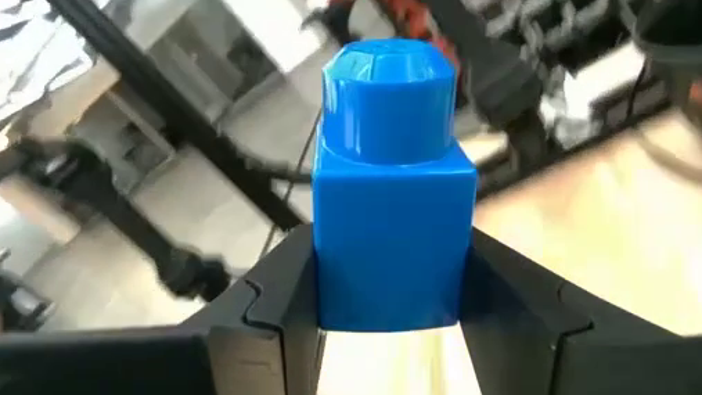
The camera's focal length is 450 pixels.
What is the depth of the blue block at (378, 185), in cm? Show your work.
Actual span ≈ 3.1 cm
Edges: (313, 185), (475, 185)
Apparent span = 475 - 313 = 162 px
Distance from the camera = focal length * actual span / apparent span = 450 * 3.1 / 162 = 8.6 cm
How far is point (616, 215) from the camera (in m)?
0.463
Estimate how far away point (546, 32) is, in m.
2.019
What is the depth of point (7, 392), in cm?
3.6
